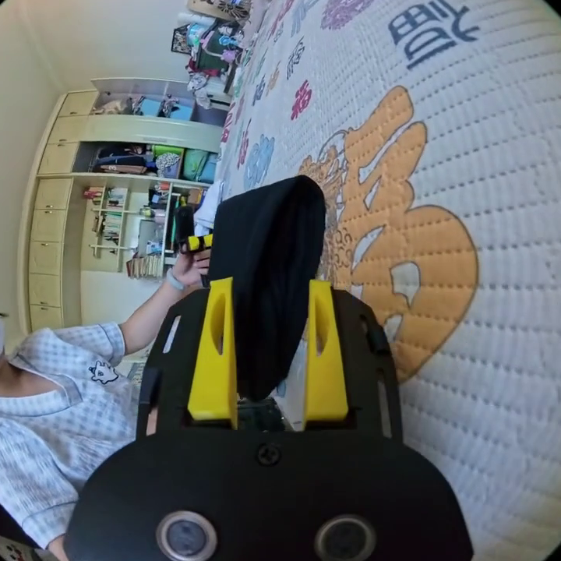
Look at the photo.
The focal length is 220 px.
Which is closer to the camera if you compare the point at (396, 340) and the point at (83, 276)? the point at (396, 340)
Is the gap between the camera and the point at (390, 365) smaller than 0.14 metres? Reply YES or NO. YES
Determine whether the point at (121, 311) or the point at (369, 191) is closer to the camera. the point at (369, 191)
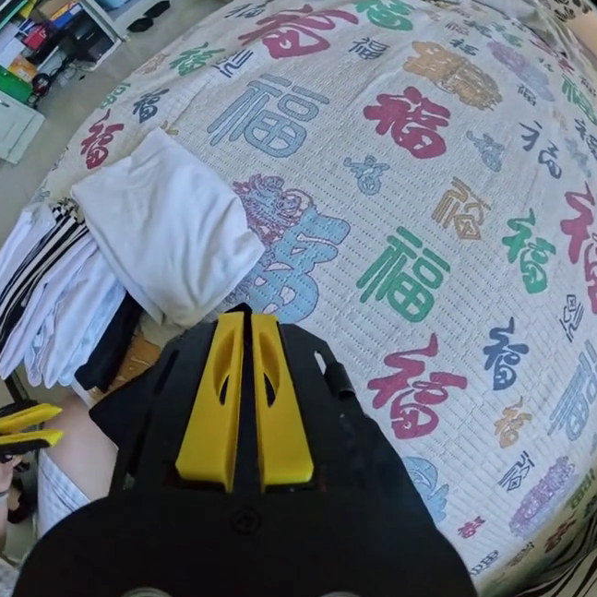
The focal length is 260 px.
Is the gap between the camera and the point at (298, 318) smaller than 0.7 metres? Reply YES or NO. YES
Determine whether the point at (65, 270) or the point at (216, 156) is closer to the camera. the point at (65, 270)
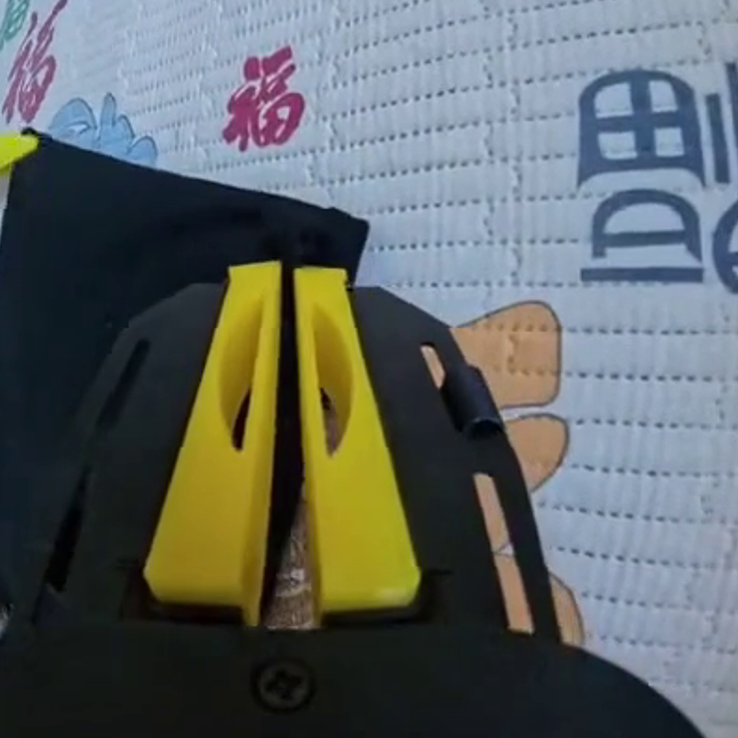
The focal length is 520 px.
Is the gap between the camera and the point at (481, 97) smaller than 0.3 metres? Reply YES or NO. YES
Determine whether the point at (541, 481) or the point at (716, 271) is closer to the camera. the point at (716, 271)
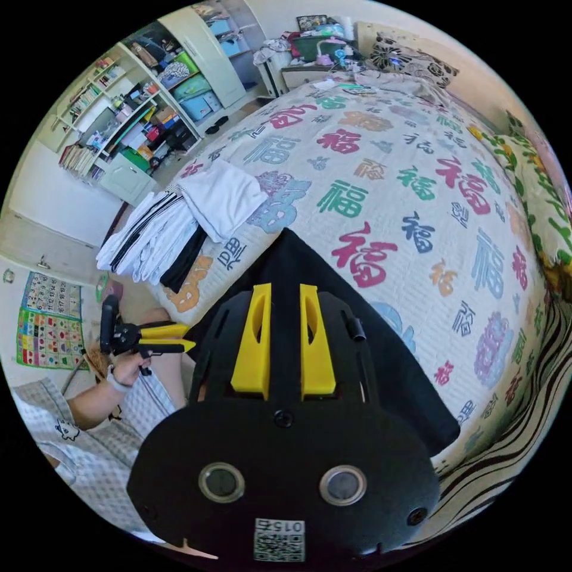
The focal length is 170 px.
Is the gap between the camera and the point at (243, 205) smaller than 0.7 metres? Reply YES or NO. YES
